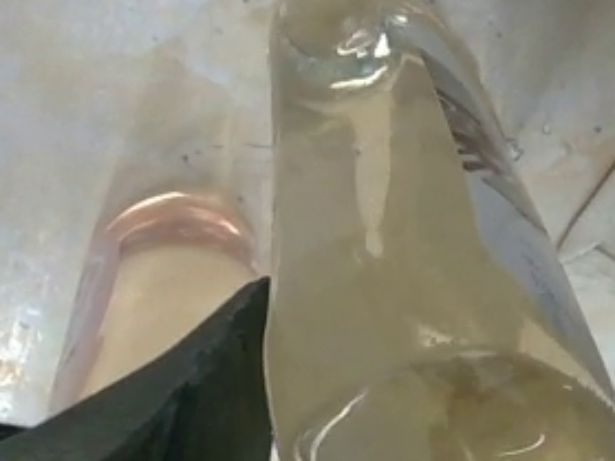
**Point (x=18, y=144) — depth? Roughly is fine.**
256 millimetres

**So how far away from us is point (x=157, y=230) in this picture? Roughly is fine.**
257 millimetres

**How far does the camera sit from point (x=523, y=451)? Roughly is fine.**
118 millimetres

